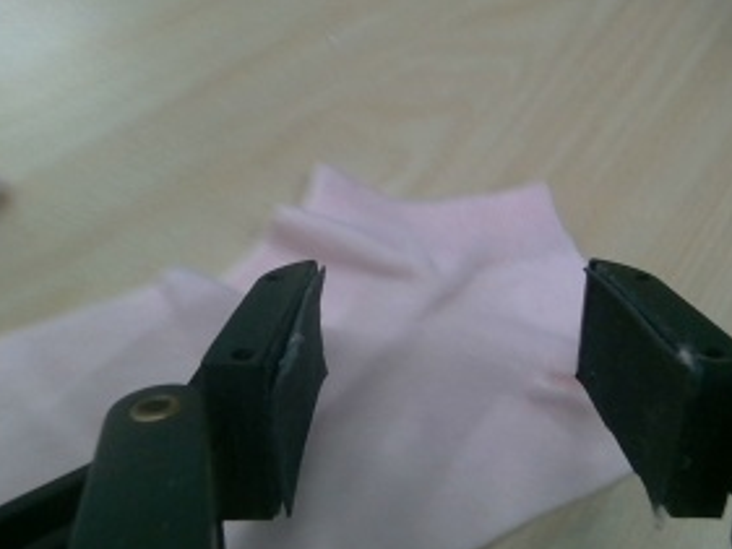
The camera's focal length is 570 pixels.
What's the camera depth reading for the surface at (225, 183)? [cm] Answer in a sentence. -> Relative to the camera, the surface at (225, 183) sits at a depth of 14.8cm.
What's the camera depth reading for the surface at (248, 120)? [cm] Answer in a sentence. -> Relative to the camera, the surface at (248, 120) sits at a depth of 15.9cm.
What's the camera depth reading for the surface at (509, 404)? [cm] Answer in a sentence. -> Relative to the camera, the surface at (509, 404) sits at a depth of 12.6cm.
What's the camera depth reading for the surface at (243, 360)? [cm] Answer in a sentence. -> Relative to the camera, the surface at (243, 360) sits at a depth of 7.3cm.
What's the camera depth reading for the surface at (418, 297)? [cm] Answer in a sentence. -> Relative to the camera, the surface at (418, 297) sits at a depth of 13.8cm.
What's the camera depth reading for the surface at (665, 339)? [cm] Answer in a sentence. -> Relative to the camera, the surface at (665, 339) sits at a depth of 7.3cm.
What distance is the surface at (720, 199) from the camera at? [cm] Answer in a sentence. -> From where the picture was taken, the surface at (720, 199) is about 16.8cm away.
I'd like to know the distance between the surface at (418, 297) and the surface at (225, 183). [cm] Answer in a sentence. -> In the real scene, the surface at (418, 297) and the surface at (225, 183) are separated by 5.8cm, point to point.
